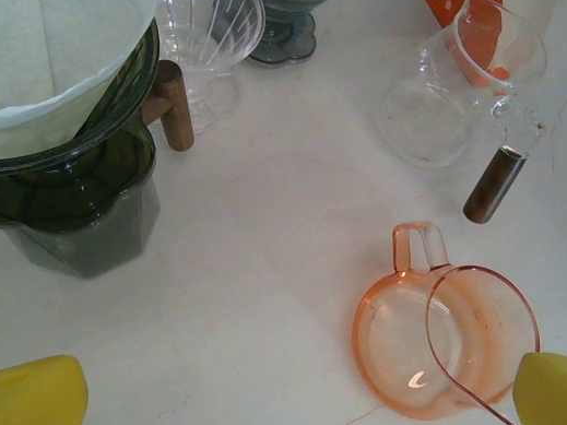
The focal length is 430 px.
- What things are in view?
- Glassy cups and drippers, a paper filter, yellow gripper tips
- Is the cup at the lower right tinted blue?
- No, it is tinted a peachy orange.
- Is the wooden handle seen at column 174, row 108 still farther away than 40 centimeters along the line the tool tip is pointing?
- Nope
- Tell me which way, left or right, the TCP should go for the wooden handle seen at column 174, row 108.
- Left
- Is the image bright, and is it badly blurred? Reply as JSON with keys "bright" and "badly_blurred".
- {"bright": true, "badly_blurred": false}
